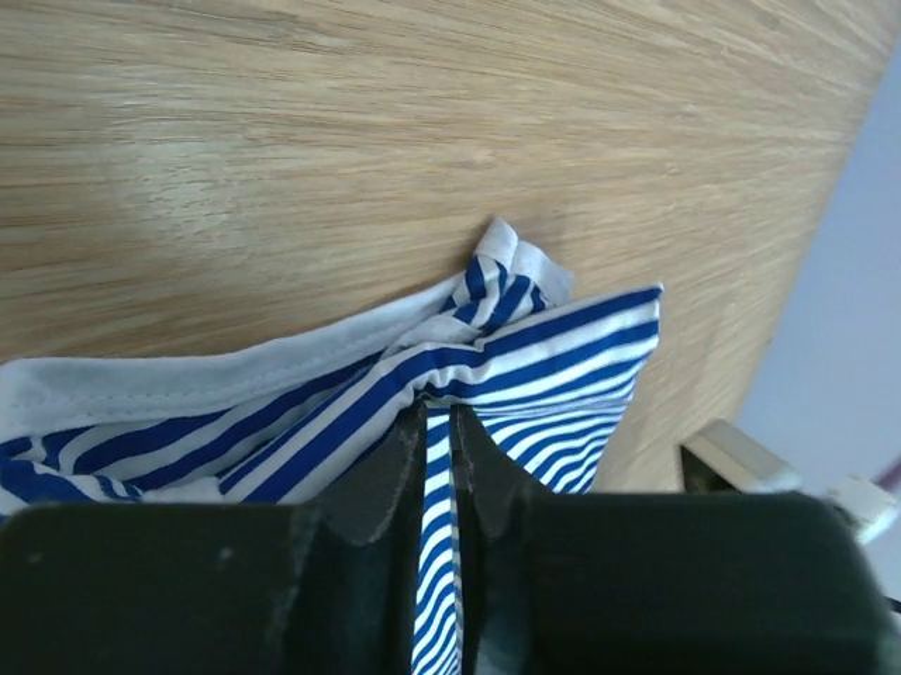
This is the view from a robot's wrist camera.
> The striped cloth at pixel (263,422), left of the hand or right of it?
left
